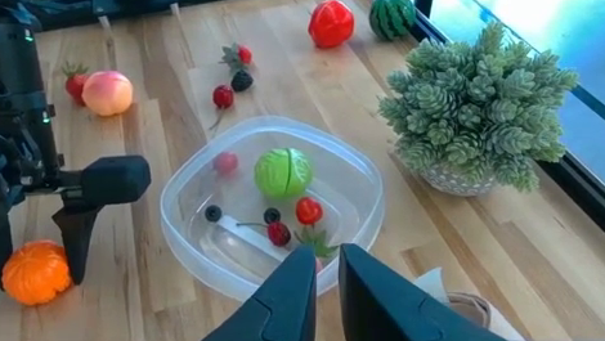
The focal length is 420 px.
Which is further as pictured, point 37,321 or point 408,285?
point 37,321

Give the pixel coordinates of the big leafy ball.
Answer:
(479,110)

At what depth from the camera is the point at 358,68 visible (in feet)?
1.818

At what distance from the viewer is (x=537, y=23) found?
2.516 meters

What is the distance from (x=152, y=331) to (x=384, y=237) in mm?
210

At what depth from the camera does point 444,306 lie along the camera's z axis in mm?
71

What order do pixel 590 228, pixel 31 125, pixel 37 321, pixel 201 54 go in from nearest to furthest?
1. pixel 31 125
2. pixel 37 321
3. pixel 590 228
4. pixel 201 54

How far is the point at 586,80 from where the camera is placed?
2.157 meters

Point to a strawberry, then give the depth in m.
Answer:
(74, 82), 0.493 m

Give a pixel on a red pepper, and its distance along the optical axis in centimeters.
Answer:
(331, 25), 57.4 centimeters

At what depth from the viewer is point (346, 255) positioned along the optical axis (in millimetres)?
99

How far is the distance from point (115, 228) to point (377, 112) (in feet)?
1.012

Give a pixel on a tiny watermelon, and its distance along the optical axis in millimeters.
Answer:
[395,16], 603 millimeters

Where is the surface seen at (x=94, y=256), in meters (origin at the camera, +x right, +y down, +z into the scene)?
(-0.183, 0.076, 0.359)

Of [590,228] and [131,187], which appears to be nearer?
[131,187]

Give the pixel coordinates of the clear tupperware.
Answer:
(273,202)

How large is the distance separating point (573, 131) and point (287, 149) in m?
1.923

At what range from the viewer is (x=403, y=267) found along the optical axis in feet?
1.180

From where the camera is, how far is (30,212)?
0.390m

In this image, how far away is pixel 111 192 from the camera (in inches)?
11.66

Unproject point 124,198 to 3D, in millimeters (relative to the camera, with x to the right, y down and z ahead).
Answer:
(-129, 20, 298)

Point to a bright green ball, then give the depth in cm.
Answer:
[283,171], 38.3 cm

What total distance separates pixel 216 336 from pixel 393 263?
319mm
